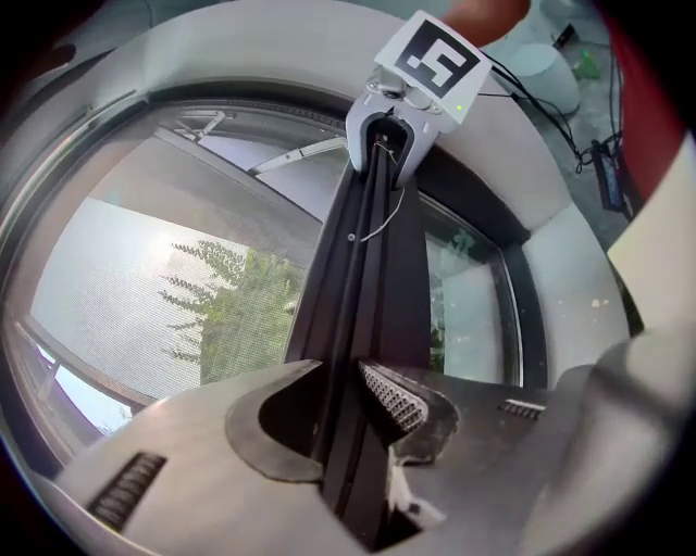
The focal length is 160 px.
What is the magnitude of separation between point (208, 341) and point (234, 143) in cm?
55.1

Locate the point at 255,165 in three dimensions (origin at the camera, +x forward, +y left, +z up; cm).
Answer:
(40.3, 27.5, 34.5)

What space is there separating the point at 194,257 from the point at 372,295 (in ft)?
1.500

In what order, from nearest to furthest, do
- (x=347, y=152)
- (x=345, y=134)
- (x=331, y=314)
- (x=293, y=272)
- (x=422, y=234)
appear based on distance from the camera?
(x=331, y=314), (x=422, y=234), (x=345, y=134), (x=347, y=152), (x=293, y=272)

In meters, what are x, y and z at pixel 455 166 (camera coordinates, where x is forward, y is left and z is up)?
(0.351, -0.303, 0.310)

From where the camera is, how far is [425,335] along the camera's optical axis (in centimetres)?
13.4

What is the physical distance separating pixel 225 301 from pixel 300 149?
0.440 m

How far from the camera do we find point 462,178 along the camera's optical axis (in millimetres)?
374

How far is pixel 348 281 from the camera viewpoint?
0.125 m

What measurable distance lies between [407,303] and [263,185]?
0.542 m

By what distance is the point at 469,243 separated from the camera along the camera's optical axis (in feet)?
1.829

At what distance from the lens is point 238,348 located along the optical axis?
355 mm

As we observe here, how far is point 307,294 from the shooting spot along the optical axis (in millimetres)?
116

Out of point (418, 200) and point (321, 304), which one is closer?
point (321, 304)

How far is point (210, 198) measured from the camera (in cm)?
37.6

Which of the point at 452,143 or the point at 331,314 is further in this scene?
the point at 452,143

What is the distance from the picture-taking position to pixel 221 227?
1.279ft

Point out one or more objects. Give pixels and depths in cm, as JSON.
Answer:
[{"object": "black metal screen bar", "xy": [365, 327], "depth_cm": 11.6}]
